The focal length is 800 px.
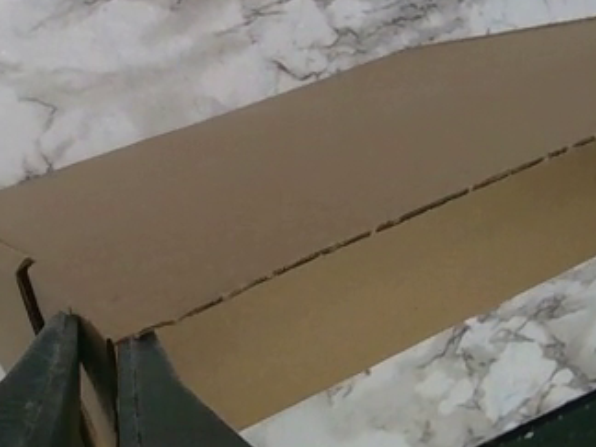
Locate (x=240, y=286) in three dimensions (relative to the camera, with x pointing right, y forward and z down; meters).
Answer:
(-0.010, 0.138, 0.011)

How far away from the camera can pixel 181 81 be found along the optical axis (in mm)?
385

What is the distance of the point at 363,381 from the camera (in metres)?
0.45

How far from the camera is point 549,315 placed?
0.52 metres

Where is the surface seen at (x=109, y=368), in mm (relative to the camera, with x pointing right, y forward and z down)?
(-31, 127, 24)

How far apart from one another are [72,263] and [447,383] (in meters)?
0.35

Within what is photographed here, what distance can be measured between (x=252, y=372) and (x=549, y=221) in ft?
0.33

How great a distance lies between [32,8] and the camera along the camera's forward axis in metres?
0.34

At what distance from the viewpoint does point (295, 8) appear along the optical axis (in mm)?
416

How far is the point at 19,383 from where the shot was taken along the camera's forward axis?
101mm

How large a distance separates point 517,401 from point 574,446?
5.7cm

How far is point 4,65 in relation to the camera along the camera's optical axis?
0.34m

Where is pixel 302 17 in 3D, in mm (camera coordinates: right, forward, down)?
(0, 419, -106)

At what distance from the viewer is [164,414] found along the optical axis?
0.304 feet

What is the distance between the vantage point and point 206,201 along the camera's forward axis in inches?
8.20
